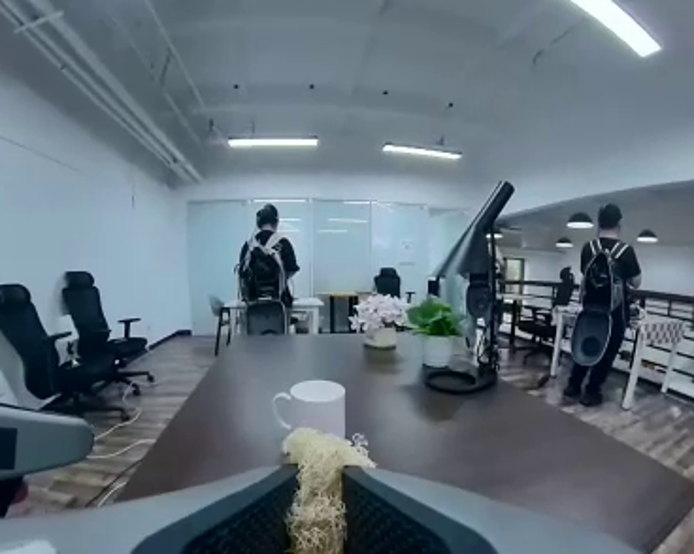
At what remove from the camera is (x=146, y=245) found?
340.2 centimetres

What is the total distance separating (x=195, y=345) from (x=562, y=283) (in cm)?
493.2

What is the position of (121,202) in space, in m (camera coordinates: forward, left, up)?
(2.851, 2.633, 0.987)

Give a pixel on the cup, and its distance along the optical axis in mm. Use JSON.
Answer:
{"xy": [317, 407], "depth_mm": 364}

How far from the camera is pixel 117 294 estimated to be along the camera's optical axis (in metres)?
2.683

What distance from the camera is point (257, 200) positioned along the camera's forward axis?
4567 mm

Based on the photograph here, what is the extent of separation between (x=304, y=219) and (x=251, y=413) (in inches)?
172.73

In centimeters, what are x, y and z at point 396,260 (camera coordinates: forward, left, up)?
(484.2, -84.1, 27.9)

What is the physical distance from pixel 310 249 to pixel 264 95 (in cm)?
238.7

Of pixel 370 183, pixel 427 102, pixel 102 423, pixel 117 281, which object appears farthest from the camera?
pixel 370 183

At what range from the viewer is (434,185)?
490.1 cm

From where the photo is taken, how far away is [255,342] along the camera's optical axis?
3.473ft

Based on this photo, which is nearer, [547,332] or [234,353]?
[234,353]

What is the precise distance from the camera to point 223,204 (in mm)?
4516

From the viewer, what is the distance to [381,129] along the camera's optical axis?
447.6cm

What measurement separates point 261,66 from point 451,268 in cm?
371.8

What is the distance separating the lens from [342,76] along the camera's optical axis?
134.29 inches

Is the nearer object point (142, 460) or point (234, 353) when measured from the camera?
point (142, 460)
